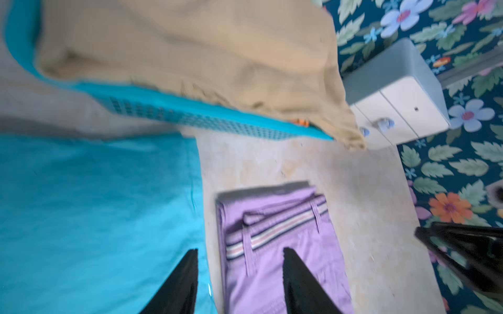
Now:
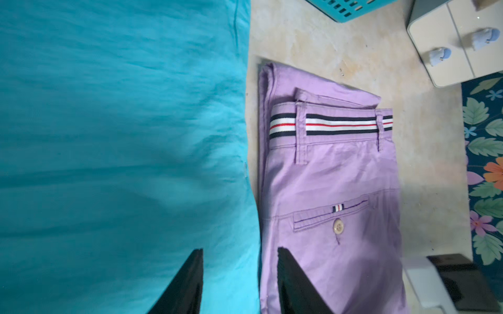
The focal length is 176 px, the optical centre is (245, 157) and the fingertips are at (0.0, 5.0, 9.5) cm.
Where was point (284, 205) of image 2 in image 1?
[242, 312]
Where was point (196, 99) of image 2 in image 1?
[169, 257]
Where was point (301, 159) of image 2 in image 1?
[251, 271]
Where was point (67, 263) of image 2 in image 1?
out of view
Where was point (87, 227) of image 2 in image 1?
out of view
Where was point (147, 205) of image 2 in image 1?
out of view
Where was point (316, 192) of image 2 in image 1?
[268, 290]
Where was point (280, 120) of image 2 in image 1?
[232, 247]
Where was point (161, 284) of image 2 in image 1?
out of view
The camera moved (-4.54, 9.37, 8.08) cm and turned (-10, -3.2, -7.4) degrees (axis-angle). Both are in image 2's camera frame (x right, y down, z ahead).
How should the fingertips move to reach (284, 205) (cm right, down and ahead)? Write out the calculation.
Match in image 1: (242, 312)
Lens distortion: small, but non-square pixels can throw off triangulation
Depth ≈ 15.9 cm
Right of the camera ≈ 3.5 cm
Down from the camera ≈ 4.1 cm
From the fingertips = (right, down, depth) − fingertips = (3.5, 4.1, 15.9) − (0.0, 5.0, 9.5) = (3.5, -0.9, 6.4) cm
Is that point where the fingertips would close? no
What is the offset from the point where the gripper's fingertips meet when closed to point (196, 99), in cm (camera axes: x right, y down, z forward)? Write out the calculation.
Match in image 1: (169, 257)
Lens distortion: small, but non-square pixels can throw off triangulation
Depth ≈ 12.2 cm
Right of the camera ≈ -3.4 cm
Down from the camera ≈ -3.8 cm
From the fingertips = (right, down, depth) − fingertips = (-3.4, -3.8, 12.2) − (0.0, 5.0, 9.5) = (-3.4, -8.8, 2.7) cm
Is that point where the fingertips would close? no
